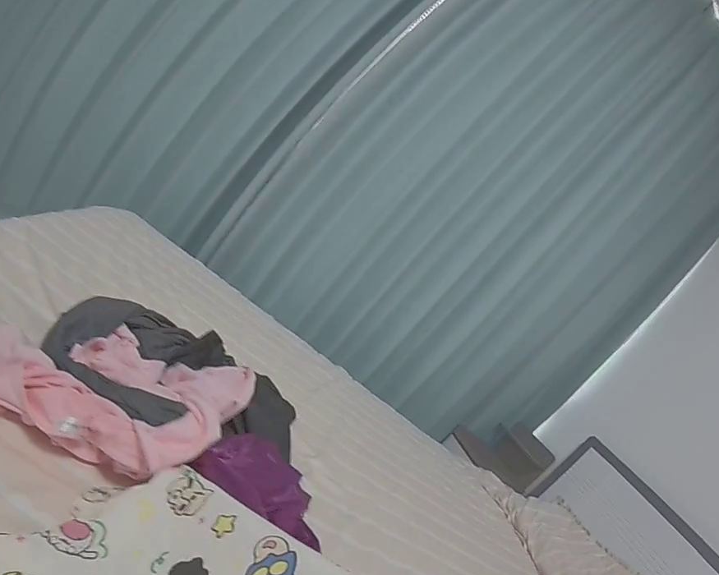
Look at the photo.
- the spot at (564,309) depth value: 1.84 meters.
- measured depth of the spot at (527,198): 1.69 meters.
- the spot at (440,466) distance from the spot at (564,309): 1.01 meters.
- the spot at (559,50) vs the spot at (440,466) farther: The spot at (559,50).
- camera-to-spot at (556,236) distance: 1.75 meters.
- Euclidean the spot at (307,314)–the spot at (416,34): 1.11 meters.
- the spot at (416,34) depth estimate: 1.50 meters.
